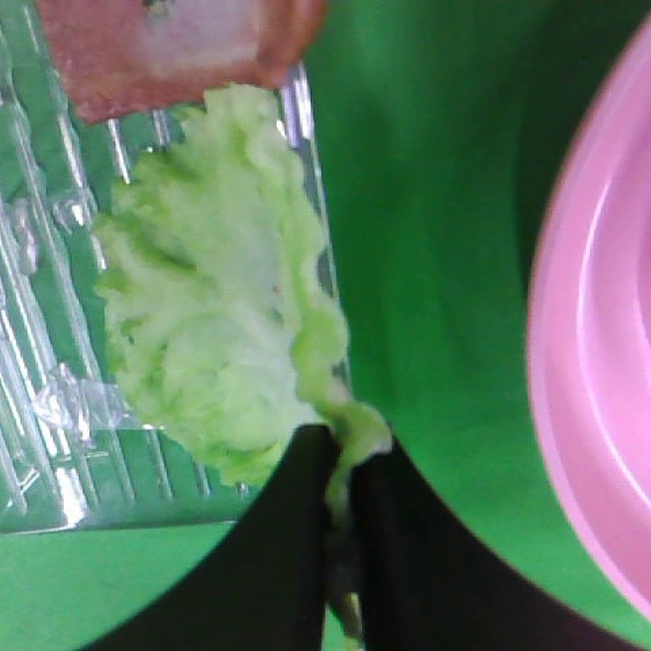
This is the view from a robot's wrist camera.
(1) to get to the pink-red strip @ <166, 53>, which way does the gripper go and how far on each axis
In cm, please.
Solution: left: 3.6, then up: 7.0, then forward: 5.3
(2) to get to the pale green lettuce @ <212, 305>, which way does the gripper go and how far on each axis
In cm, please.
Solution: left: 2.8, then up: 1.7, then forward: 3.9
